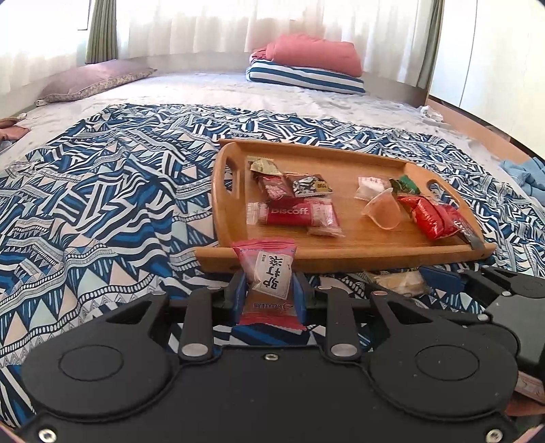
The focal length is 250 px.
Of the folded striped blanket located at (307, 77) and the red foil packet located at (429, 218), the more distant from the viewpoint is the folded striped blanket.
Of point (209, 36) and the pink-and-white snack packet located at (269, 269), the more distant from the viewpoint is point (209, 36).
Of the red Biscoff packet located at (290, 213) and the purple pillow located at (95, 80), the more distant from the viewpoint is the purple pillow.
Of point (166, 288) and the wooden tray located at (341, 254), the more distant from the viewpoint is the wooden tray located at (341, 254).
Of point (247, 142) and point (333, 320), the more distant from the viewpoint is point (247, 142).
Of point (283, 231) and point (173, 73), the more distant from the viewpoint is point (173, 73).
